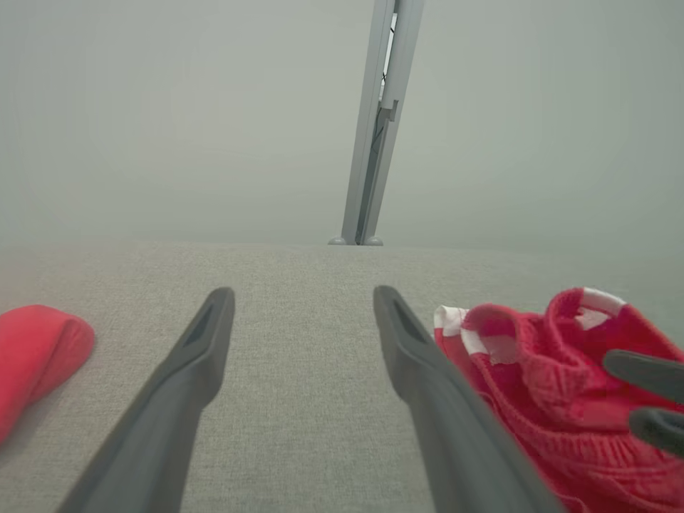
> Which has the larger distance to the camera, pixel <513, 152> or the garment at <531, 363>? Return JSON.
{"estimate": "pixel <513, 152>"}
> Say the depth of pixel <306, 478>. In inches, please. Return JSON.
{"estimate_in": 7}
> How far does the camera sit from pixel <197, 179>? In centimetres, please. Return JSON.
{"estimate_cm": 62}
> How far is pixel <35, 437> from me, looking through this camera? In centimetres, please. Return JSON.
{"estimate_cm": 17}
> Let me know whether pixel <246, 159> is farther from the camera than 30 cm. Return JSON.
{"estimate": true}
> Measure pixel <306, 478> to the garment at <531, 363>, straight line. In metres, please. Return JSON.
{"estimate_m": 0.13}
